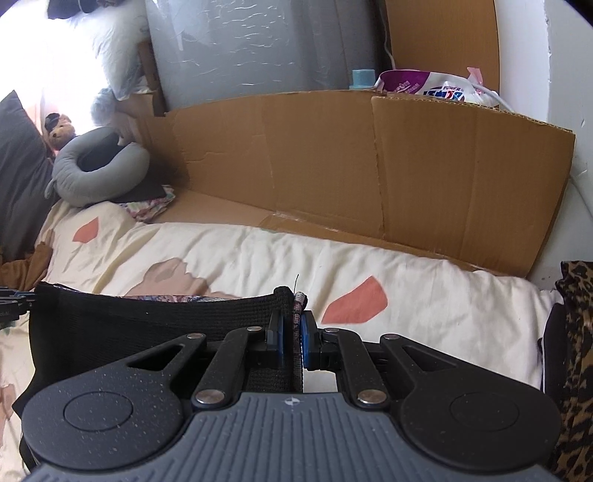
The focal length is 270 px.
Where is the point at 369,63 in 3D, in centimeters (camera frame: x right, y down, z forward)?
(16.5, -39.7, 47.6)

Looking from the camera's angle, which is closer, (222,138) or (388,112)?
(388,112)

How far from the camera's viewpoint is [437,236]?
330mm

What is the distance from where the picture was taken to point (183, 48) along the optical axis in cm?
44.6

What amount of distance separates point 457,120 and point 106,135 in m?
0.825

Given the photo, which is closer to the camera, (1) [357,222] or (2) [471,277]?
(2) [471,277]

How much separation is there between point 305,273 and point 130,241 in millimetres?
345

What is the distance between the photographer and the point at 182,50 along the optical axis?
0.454 m

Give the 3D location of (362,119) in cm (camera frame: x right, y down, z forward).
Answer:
(8.6, -16.0, 30.4)

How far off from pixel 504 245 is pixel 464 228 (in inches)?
2.33

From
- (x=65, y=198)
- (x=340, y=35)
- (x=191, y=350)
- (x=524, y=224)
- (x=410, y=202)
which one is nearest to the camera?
(x=191, y=350)

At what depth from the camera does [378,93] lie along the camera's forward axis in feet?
0.888

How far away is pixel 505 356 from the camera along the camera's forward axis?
0.196 meters

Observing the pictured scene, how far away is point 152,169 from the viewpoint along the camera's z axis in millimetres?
656

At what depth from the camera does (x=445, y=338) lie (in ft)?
0.776

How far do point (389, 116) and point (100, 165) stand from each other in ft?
2.263

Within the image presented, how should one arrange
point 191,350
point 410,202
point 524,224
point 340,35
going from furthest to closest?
point 340,35, point 410,202, point 524,224, point 191,350

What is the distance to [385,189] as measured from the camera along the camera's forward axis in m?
0.343

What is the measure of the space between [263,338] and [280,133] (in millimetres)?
379

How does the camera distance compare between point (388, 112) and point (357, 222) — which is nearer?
point (388, 112)

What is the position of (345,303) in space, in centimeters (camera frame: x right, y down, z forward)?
(6.0, 6.2, 30.5)

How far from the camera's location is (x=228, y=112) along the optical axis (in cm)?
45.3

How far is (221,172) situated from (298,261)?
31.2 cm
